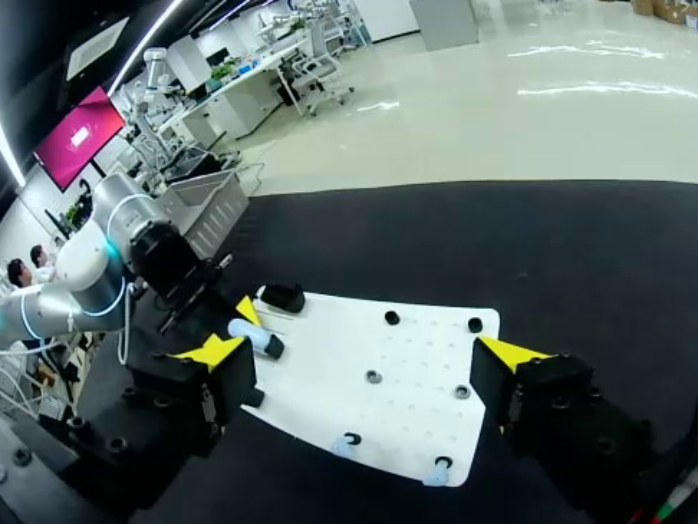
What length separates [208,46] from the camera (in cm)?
457.7

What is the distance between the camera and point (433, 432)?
0.693 feet

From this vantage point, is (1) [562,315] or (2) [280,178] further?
(2) [280,178]

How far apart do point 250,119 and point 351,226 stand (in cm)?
378.6

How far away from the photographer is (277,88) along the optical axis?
3661 millimetres

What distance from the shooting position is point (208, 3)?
3.550 meters

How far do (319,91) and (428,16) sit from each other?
1.713 m

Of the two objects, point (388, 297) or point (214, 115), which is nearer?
point (388, 297)

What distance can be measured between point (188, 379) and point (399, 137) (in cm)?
217.4

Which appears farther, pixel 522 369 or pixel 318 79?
pixel 318 79

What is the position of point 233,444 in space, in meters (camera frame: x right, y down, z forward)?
(-0.131, 0.204, 0.276)

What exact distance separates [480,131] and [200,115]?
3.819m

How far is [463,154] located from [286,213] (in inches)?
56.28

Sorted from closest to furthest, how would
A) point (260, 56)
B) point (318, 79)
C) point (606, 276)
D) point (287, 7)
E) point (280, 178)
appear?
point (606, 276) → point (280, 178) → point (318, 79) → point (260, 56) → point (287, 7)

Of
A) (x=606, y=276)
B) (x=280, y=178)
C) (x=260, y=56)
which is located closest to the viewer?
(x=606, y=276)

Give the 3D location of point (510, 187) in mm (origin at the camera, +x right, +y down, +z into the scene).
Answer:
(197, -89, 327)

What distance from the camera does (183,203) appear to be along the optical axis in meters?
0.734

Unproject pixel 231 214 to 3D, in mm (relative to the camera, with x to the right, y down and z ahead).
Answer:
(-226, -87, 549)

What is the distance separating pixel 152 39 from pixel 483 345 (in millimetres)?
6430

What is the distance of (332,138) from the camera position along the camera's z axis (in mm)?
2437

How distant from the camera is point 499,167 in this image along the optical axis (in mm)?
1385

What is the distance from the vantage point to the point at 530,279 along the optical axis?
0.826ft

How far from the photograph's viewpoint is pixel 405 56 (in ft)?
10.601
